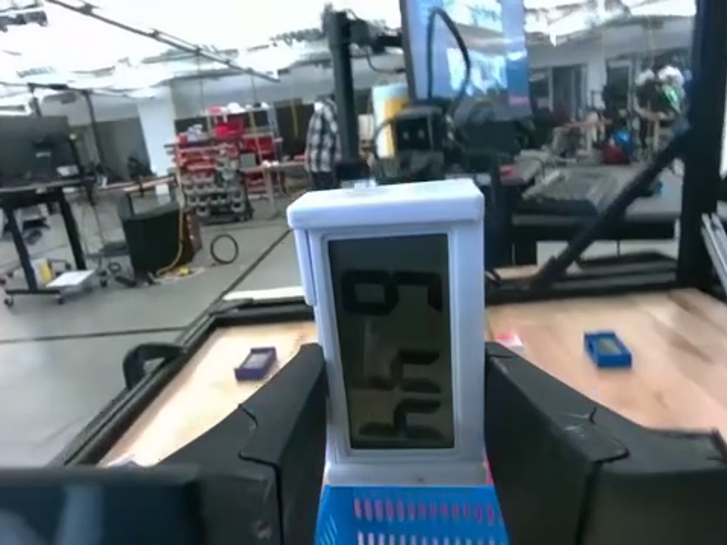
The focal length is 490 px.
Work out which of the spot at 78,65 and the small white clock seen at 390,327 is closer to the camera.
It looks like the small white clock seen at 390,327 is nearer.
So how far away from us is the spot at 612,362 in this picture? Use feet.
Estimated at 1.7 ft.
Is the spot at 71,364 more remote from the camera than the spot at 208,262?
nope
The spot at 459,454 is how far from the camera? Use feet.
It's 0.3 ft away.
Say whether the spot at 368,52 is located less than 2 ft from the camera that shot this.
nope
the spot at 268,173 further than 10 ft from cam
yep
